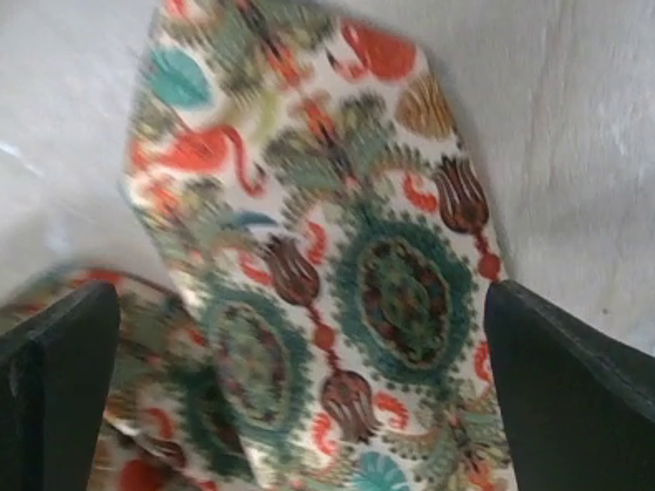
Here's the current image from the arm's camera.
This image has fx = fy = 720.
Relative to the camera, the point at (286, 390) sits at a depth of 0.172 m.
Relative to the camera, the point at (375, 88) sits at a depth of 0.151 m.
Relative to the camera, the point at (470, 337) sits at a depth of 0.167 m.
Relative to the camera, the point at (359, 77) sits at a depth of 0.150 m.
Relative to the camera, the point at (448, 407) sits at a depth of 0.168 m.
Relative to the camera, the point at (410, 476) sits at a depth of 0.167 m.
